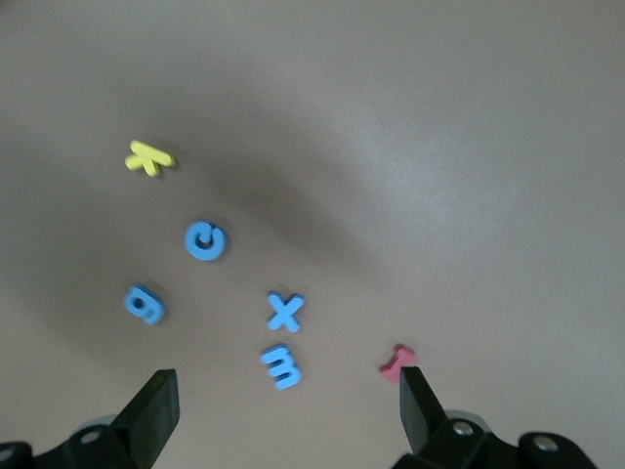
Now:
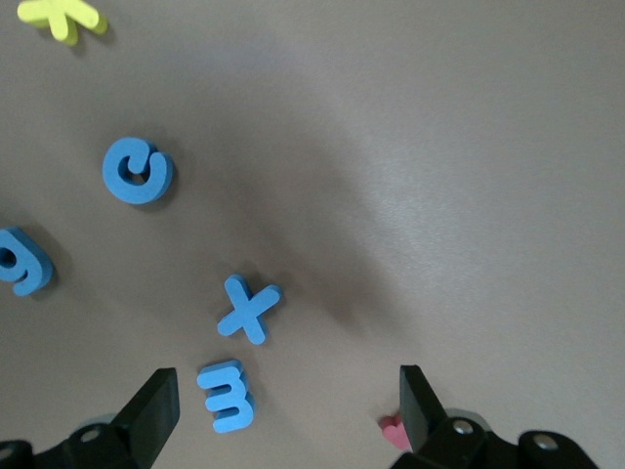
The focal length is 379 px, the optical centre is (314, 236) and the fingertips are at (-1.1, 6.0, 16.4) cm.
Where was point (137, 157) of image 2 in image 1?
[204, 233]
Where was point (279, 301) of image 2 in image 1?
[304, 304]
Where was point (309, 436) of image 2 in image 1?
[337, 384]
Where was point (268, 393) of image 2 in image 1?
[307, 361]
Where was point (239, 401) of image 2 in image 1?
[290, 368]
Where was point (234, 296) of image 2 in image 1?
[275, 305]
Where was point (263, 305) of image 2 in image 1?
[294, 308]
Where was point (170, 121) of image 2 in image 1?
[220, 207]
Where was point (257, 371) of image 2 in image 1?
[298, 348]
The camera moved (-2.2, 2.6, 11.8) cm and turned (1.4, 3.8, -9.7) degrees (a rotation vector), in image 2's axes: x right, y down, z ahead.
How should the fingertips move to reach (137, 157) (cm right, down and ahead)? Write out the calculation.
Match in image 1: (204, 233)
Lens distortion: small
Corrected for the turn = (204, 233) rotated by (-1.4, -3.8, 9.7) degrees = (178, 221)
Disparity in y = 221 - 157 = 64 px
Pixels from centre = 221 - 236 = -15 px
Depth = (focal length · move down - pixels from centre · move ahead) / disparity = (379 · 2.6 - (-15) · 11.8) / 64 = (985.4 - (-177)) / 64 = 1162.4 / 64 = 18.2 cm
Right of the camera = (x - centre x) · depth / focal length = (137 - 314) · 18.2 / 379 = -8.5 cm
Down from the camera = (y - centre y) · depth / focal length = (157 - 236) · 18.2 / 379 = -3.8 cm
From the fingertips = (right, down, depth) - fingertips = (-8.5, -3.8, 18.2) - (-1.1, 6.0, 16.4) = (-7.4, -9.8, 1.8) cm
Between the fingers? no
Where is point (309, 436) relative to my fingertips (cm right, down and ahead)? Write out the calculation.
Match in image 1: (337, 384)
Lens distortion: small
Corrected for the turn = (337, 384) rotated by (-1.4, -3.8, 9.7) degrees = (286, 394)
Disparity in y = 394 - 436 = -42 px
Pixels from centre = 394 - 236 = 158 px
Depth = (focal length · move down - pixels from centre · move ahead) / disparity = (379 · 2.6 - 158 · 11.8) / (-42) = (985.4 - 1864.4) / (-42) = -879 / (-42) = 20.9 cm
Right of the camera = (x - centre x) · depth / focal length = (309 - 314) · 20.9 / 379 = -0.3 cm
Down from the camera = (y - centre y) · depth / focal length = (436 - 236) · 20.9 / 379 = 11.0 cm
From the fingertips = (right, down, depth) - fingertips = (-0.3, 11.0, 20.9) - (-1.1, 6.0, 16.4) = (0.8, 5.0, 4.5) cm
Between the fingers? no
